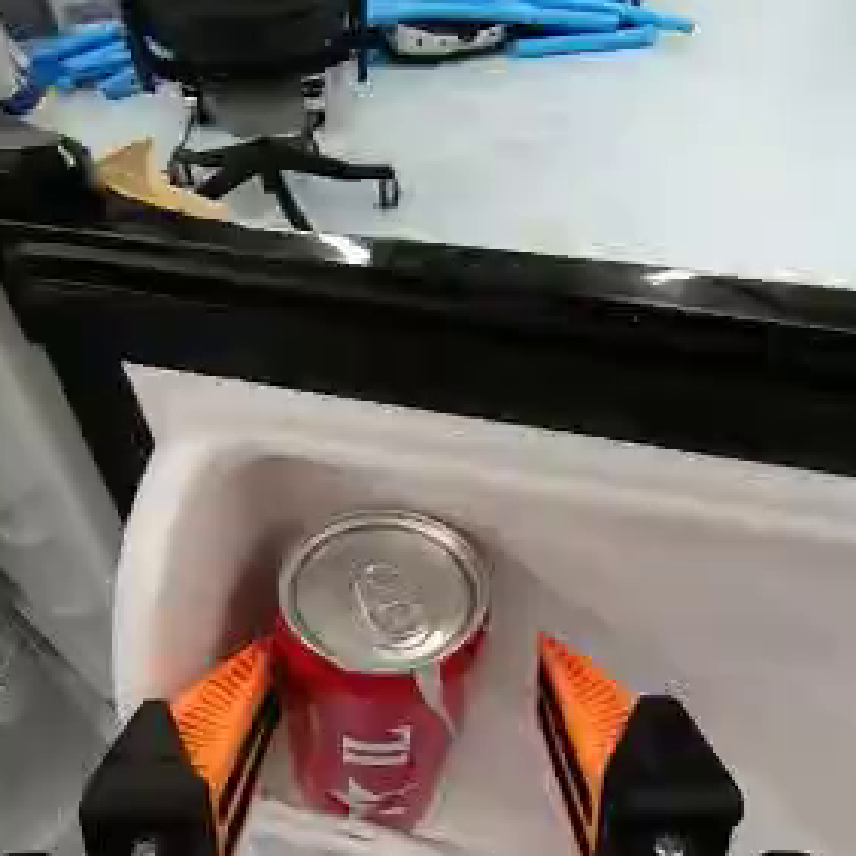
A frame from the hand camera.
For my lab report, what is the width of the can at <383, 593>?
About 0.048 metres.
